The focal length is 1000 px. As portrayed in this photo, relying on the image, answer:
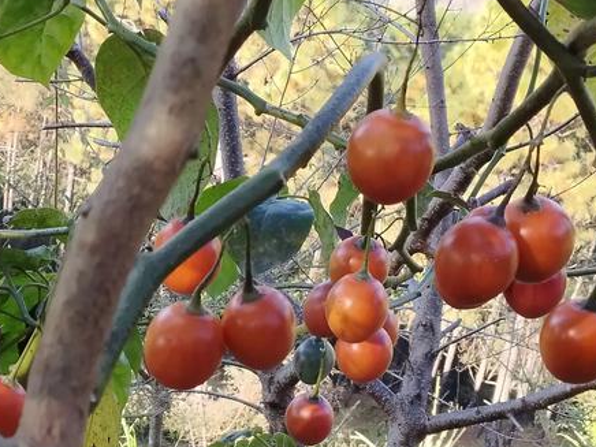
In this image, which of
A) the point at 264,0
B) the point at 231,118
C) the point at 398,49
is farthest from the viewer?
the point at 398,49

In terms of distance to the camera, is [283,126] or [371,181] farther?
[283,126]

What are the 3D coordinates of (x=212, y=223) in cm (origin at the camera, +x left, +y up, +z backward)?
(2, 0, -26)

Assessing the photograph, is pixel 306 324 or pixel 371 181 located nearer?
pixel 371 181

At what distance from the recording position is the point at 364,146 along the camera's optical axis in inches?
15.6

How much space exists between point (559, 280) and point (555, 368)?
0.07 m

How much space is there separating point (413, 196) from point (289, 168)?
0.16m

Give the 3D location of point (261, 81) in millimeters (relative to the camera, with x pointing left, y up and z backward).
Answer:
(106, 396, -2830)

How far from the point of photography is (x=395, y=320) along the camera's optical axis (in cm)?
68

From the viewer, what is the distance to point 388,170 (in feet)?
1.30

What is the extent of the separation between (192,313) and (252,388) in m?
3.05

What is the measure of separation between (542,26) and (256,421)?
2789mm

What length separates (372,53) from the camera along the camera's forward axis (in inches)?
14.1

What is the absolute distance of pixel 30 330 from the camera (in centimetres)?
46

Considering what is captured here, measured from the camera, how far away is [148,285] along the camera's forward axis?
0.83ft

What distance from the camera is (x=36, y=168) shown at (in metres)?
4.54

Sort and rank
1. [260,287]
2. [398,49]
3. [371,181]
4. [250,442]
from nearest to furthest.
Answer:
1. [371,181]
2. [260,287]
3. [250,442]
4. [398,49]

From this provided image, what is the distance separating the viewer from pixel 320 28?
2.05 meters

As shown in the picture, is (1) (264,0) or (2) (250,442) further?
(2) (250,442)

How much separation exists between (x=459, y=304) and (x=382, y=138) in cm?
9

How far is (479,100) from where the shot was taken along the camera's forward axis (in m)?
3.50

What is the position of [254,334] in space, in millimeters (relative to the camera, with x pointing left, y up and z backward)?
(21, -53, -477)

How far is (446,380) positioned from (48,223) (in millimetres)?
3976
